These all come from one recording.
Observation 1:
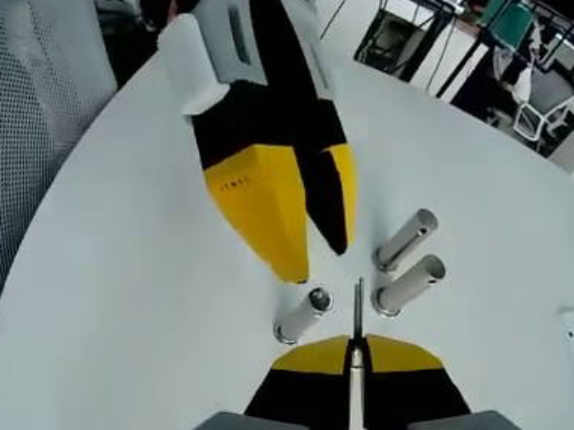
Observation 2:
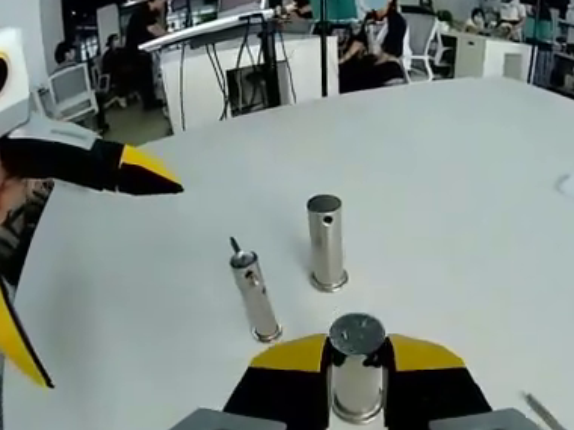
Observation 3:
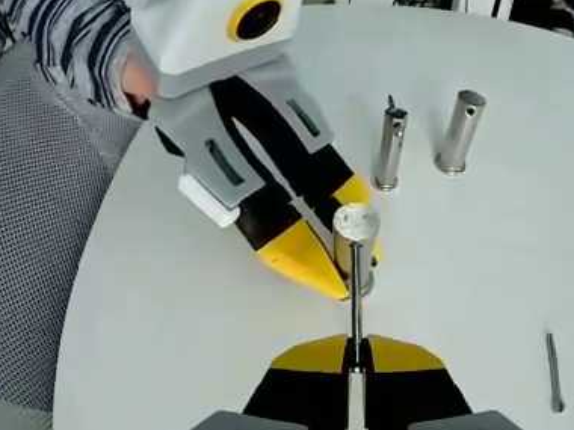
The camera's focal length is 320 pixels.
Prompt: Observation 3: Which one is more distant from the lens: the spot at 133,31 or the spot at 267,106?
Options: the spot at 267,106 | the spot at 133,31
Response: the spot at 267,106

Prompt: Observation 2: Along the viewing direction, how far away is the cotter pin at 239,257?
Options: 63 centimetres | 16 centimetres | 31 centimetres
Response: 16 centimetres

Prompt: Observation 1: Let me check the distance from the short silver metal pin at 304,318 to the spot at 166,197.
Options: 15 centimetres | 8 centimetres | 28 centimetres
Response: 15 centimetres

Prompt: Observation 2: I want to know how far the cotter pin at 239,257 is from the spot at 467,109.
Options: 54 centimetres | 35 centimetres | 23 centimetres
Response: 54 centimetres

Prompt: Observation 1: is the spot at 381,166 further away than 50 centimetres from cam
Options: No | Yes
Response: No

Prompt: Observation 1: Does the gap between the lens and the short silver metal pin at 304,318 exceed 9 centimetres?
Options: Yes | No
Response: Yes

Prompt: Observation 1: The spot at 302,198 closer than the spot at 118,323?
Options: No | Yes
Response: Yes

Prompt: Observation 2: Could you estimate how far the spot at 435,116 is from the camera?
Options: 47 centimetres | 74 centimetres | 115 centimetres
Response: 47 centimetres

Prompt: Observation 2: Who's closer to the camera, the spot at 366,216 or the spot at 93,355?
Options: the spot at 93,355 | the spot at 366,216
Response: the spot at 93,355

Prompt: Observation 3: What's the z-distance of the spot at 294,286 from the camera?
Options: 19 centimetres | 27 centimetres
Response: 19 centimetres

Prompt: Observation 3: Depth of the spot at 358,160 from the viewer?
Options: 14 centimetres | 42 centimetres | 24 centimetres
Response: 24 centimetres

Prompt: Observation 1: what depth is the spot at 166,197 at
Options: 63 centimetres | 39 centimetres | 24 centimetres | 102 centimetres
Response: 24 centimetres

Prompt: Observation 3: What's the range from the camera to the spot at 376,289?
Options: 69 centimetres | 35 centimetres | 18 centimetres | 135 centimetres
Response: 18 centimetres

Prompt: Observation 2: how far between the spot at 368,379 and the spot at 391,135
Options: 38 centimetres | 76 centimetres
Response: 38 centimetres

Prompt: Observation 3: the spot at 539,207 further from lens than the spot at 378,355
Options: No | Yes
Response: Yes

